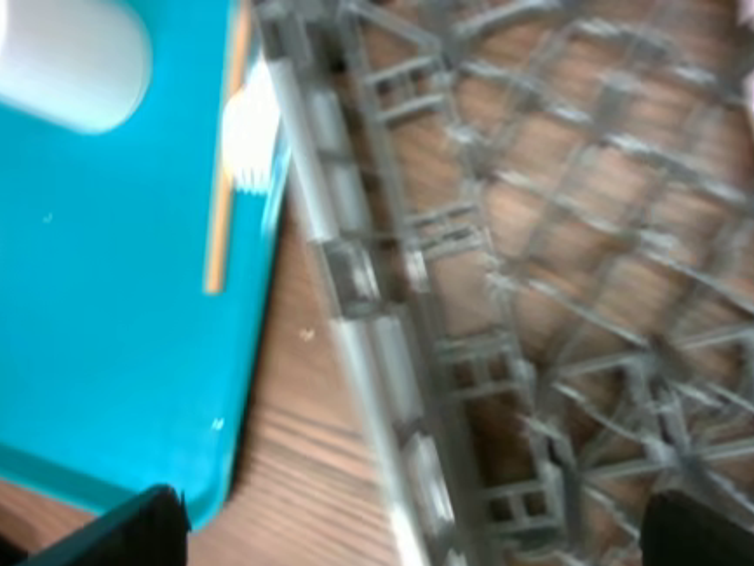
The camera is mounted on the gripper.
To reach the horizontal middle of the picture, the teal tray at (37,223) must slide right.
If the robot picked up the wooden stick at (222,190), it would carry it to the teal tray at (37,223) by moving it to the left in the frame.
